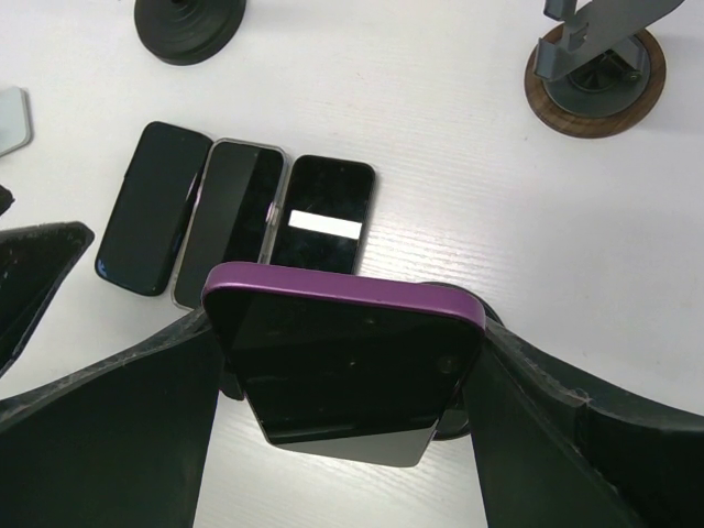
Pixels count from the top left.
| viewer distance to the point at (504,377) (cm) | 10.6 |
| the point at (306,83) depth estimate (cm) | 40.6 |
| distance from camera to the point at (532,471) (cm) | 9.0 |
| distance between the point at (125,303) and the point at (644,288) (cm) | 41.6 |
